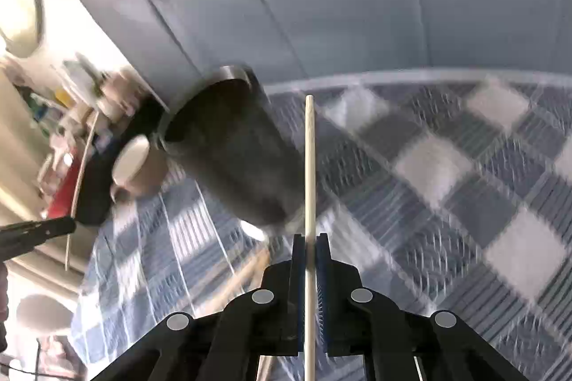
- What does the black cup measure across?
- around 3.5 in
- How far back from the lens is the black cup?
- around 8.2 in
